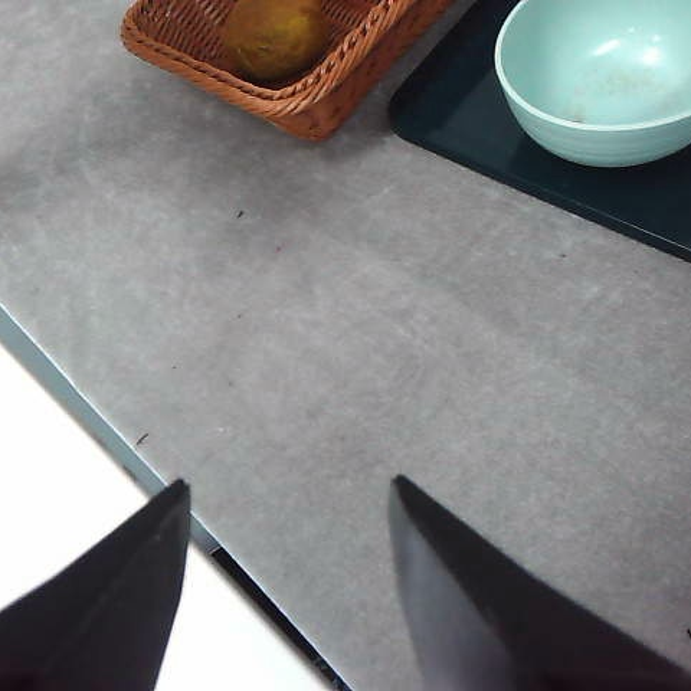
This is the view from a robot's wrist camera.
(1) How far forward along the approach axis does the wicker basket at x=310, y=98 sit relative to the gripper's fingertips? I need it in centimeters. Digits only.
Solution: 28.9
(2) How far in front of the tool tip does the golden fruit at x=275, y=33 sit along the tool axis, ignoring sideways offset? I need it in centimeters. Digits only.
Solution: 36.5
(3) left shift needed to align gripper with the bowl at x=622, y=81?
Solution: no
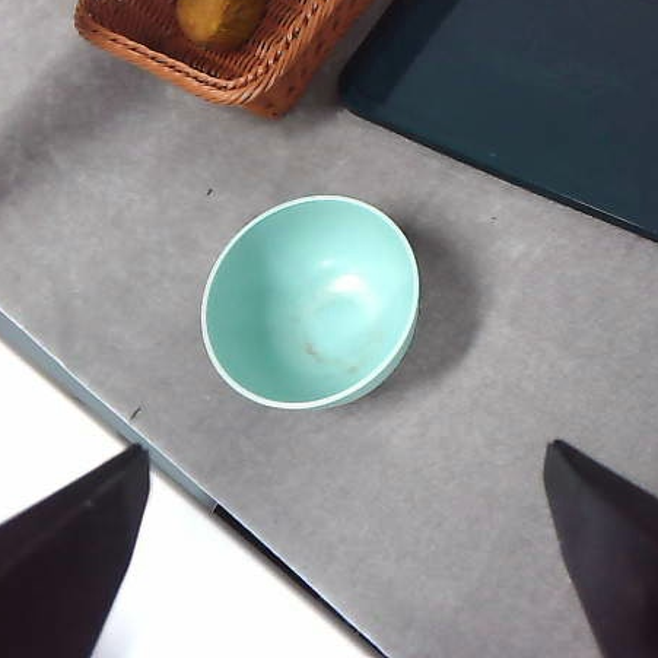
(4) How far forward along the approach axis does the plate at x=584, y=89 sit relative to the gripper's fingertips? I need it in centimeters. Digits only.
Solution: 31.5
(5) How far in front of the tool tip does the bowl at x=310, y=301 sit along the tool axis, ignoring sideways offset? I need it in centimeters. Digits only.
Solution: 26.9
(6) left shift needed to align gripper with the plate at x=584, y=89?
Solution: no
